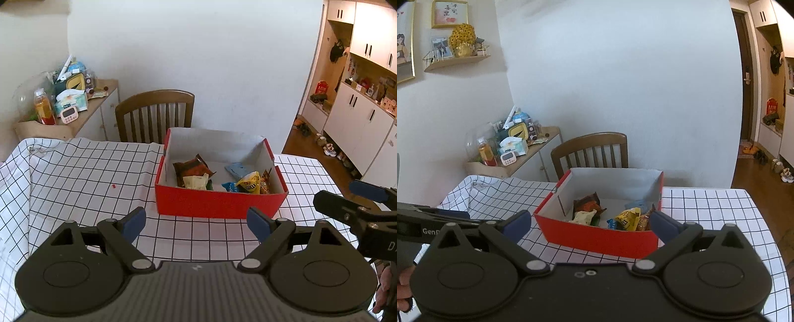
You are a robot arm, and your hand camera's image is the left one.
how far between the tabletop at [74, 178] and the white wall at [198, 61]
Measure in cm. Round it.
92 cm

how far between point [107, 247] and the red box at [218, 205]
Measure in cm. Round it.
32 cm

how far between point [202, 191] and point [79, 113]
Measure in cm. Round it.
71 cm

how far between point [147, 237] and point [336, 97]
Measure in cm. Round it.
271 cm

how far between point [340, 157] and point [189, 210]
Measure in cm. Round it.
253 cm

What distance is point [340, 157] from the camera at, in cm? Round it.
198 cm

